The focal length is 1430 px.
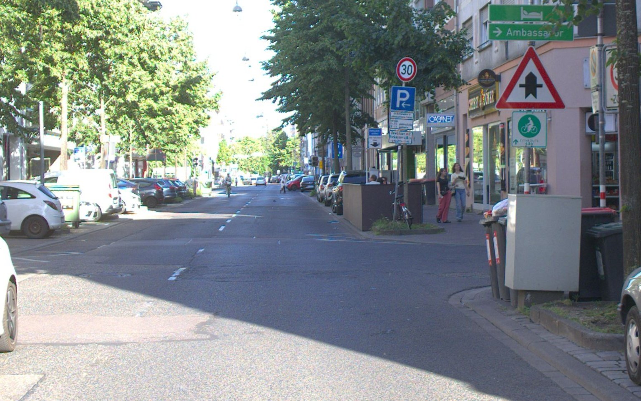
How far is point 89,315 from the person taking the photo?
51.1ft

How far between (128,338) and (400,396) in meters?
4.28

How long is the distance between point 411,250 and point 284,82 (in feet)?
124

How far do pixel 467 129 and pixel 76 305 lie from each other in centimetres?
3571

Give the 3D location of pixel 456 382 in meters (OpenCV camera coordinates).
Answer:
(1.02, 1.37, 10.81)

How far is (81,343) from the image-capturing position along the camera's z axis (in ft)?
43.5

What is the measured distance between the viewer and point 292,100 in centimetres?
7796

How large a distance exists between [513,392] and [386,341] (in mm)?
3355

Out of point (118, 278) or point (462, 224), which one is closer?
point (118, 278)

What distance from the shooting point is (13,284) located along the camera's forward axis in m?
12.0

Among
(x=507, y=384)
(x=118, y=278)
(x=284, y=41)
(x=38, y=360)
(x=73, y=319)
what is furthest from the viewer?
(x=284, y=41)

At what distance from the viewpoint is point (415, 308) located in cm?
1639

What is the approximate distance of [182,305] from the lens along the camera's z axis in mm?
16408

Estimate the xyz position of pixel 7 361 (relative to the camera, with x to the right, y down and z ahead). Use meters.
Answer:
(-2.60, 1.32, 11.82)

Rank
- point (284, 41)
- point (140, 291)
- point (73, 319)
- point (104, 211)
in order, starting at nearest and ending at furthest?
point (73, 319), point (140, 291), point (104, 211), point (284, 41)

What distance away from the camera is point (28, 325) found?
12710 mm

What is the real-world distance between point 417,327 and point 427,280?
5871 millimetres

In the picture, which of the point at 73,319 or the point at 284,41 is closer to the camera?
the point at 73,319

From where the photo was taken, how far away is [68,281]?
785 inches

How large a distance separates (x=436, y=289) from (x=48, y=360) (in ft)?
27.2

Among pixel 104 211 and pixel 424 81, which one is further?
pixel 104 211

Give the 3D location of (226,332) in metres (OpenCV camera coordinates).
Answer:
(-0.92, 1.29, 14.00)

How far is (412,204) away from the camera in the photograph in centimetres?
3475
